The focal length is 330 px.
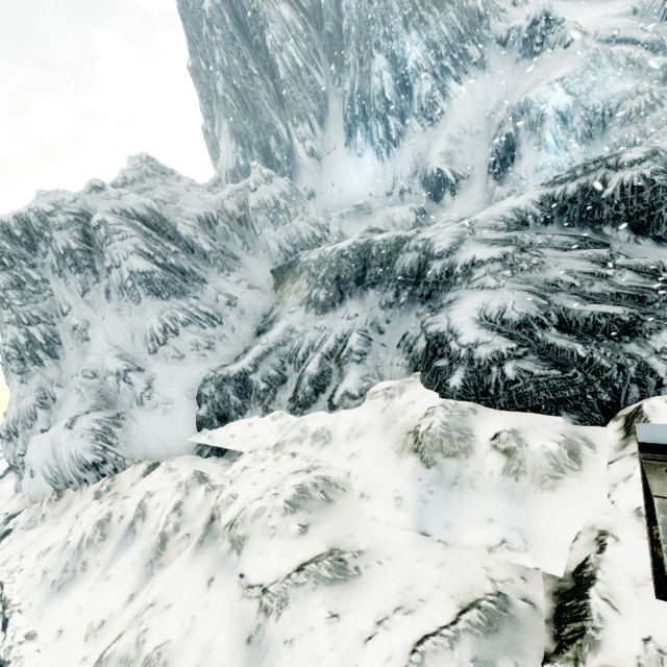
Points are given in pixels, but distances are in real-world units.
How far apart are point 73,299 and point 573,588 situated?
19.6 metres

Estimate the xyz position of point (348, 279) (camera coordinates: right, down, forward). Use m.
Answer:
(0.59, -2.09, 12.96)

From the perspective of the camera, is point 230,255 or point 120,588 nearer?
point 120,588

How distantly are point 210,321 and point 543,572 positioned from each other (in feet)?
48.1

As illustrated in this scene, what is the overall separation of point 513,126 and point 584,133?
318 cm

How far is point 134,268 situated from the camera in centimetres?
1512

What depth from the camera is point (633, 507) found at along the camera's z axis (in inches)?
183

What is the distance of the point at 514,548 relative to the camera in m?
4.88

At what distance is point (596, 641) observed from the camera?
347 centimetres

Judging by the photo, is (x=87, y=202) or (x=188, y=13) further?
(x=188, y=13)

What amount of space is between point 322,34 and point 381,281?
2931 cm

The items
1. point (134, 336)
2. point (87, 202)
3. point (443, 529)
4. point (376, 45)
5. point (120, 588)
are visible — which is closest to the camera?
point (443, 529)

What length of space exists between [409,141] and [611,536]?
81.2ft

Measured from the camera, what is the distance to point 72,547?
881cm

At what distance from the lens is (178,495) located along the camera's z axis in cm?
874

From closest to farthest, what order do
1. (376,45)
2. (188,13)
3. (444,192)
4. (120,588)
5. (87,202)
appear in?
(120,588) < (87,202) < (444,192) < (376,45) < (188,13)

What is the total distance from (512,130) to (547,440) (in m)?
17.2

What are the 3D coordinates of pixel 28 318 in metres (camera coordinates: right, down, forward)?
(-13.78, -0.68, 15.07)

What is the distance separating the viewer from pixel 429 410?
23.9 ft

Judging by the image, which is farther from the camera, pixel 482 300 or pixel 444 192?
pixel 444 192

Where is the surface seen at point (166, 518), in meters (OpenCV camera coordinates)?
(-4.06, 4.49, 8.09)

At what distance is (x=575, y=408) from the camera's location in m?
6.38

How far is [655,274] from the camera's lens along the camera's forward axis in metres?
7.44
